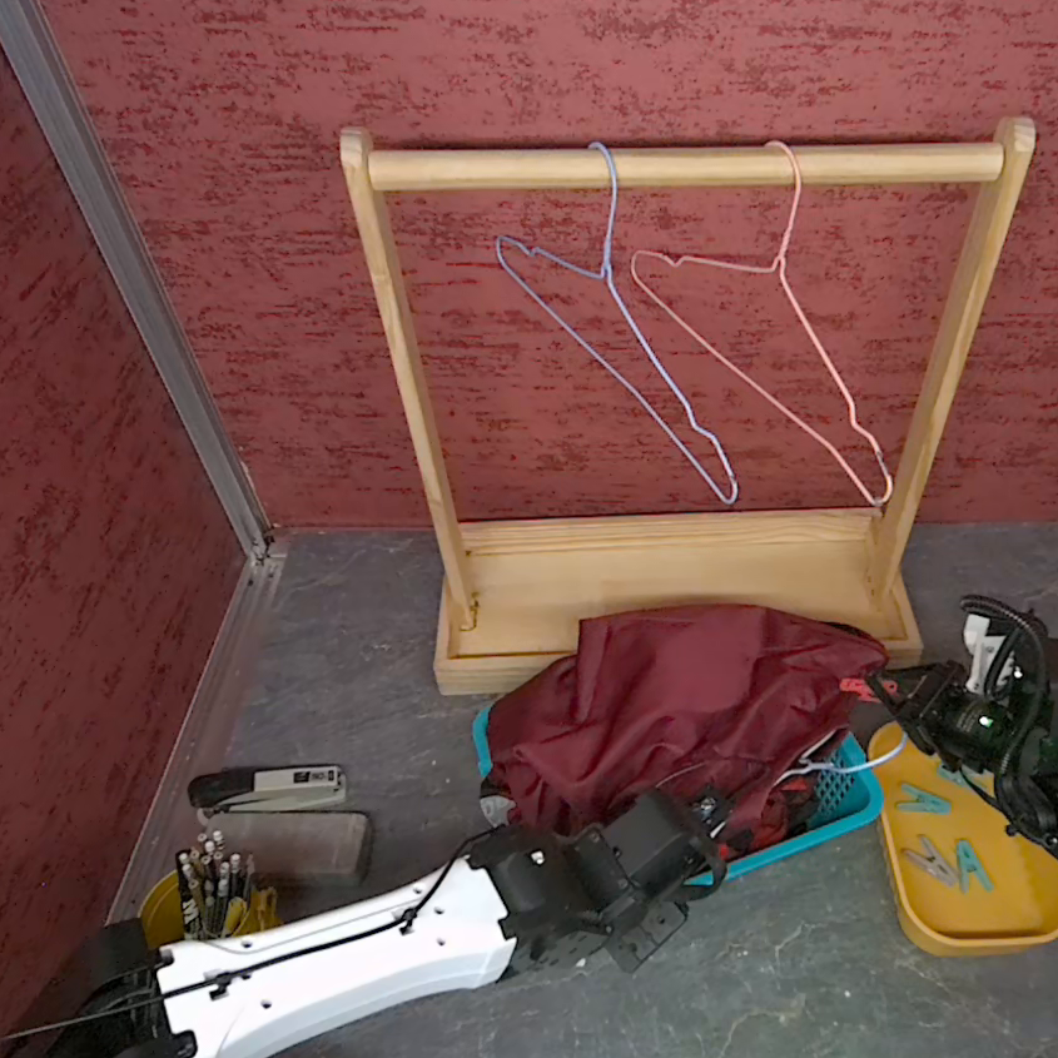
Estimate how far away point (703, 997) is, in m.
0.85
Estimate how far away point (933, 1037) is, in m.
0.83
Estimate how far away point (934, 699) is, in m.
0.78
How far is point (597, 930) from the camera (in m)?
0.57
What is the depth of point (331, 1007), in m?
0.46
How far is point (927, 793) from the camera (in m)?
0.98
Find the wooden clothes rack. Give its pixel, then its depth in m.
(501, 586), 1.179 m
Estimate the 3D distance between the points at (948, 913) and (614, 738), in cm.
39.2
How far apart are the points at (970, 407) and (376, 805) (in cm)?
83.3
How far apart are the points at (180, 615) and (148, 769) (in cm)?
18.5
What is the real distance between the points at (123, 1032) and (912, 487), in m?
0.84
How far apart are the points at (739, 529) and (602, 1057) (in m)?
0.65
